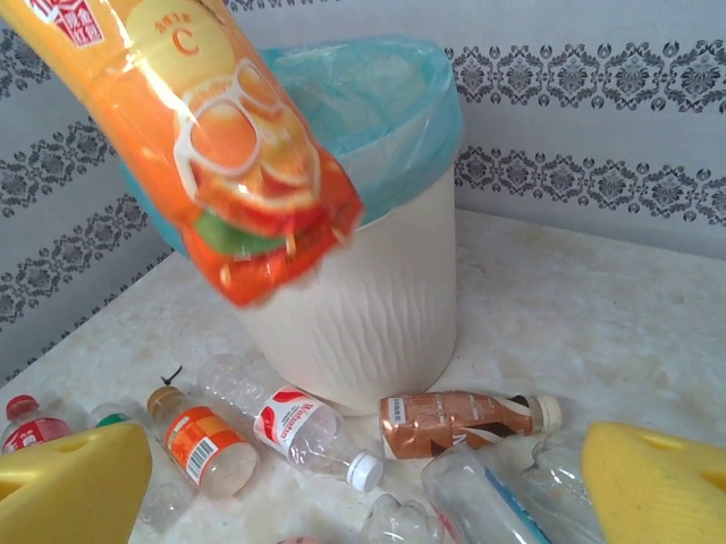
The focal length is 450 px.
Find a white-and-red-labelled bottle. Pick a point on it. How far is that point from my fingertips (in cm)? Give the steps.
Where the fingertips would meet: at (366, 445), depth ≈ 9.3 cm
White-and-red-labelled bottle: at (298, 425), depth ≈ 40.8 cm
Forward = object depth - fingertip depth = 40.8 - 9.3 = 31.5 cm
Right of the fingertips ≈ -6.0 cm
Down from the fingertips ≈ 10.1 cm
Straight-line distance = √(forward² + right² + down²) = √(31.5² + (-6.0)² + 10.1²) = 33.6 cm
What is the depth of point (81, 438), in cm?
8.3
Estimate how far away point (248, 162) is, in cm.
13.2
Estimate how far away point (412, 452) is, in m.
0.392
